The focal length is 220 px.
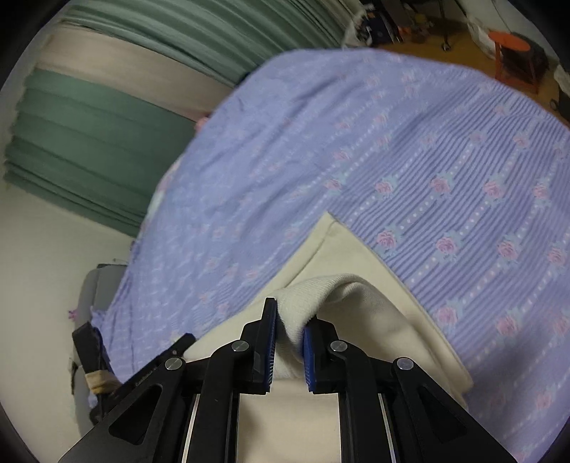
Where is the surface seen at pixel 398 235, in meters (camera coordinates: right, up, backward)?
(0.102, 0.008, -0.187)

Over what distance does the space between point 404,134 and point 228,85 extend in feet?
6.059

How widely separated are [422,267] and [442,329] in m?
0.057

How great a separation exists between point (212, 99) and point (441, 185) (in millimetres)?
1933

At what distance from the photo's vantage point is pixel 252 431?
0.187 metres

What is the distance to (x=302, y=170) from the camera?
308mm

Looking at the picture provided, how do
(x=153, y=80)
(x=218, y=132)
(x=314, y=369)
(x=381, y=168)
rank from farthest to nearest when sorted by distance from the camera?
(x=153, y=80), (x=218, y=132), (x=381, y=168), (x=314, y=369)

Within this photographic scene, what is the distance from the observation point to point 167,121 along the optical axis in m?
1.471

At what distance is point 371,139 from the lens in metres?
0.246

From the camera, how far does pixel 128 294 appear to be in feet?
3.313

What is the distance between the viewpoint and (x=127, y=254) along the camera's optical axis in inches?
77.92

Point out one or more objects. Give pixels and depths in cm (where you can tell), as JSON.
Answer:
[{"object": "pants", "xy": [356, 264], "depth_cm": 20.1}, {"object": "orange stool", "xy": [509, 43]}, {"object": "bed cover", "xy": [392, 142], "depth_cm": 22.3}]

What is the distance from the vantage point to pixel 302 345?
9.1 cm

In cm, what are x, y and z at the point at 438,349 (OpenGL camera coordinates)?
(11.4, -8.0, -12.5)

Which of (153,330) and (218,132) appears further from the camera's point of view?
(218,132)

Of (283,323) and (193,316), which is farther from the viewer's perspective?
(193,316)

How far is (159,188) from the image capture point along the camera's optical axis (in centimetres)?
150.0

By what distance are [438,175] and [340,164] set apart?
0.413ft
